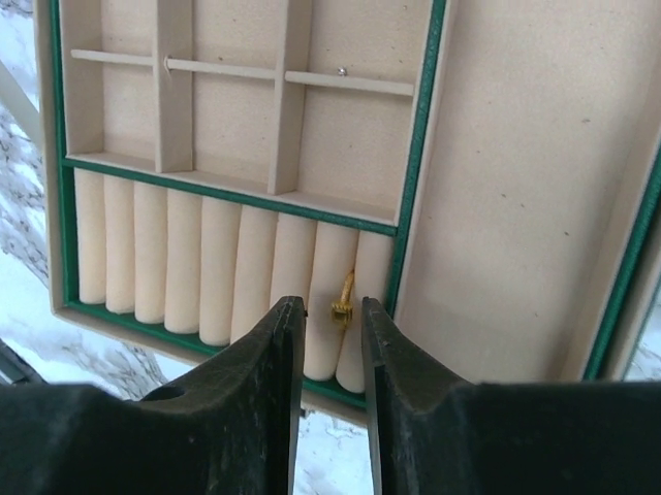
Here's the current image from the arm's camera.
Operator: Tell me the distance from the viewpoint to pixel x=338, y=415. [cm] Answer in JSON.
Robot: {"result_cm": 16.5}
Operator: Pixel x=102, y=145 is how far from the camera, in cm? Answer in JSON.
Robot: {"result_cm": 19.9}
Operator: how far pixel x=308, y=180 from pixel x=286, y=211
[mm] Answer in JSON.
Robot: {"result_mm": 19}
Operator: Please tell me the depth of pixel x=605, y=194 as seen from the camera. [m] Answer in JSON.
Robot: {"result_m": 0.133}
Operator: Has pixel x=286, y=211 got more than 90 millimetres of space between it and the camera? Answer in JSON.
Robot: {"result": true}
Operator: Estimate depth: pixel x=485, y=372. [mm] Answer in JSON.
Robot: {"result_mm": 162}
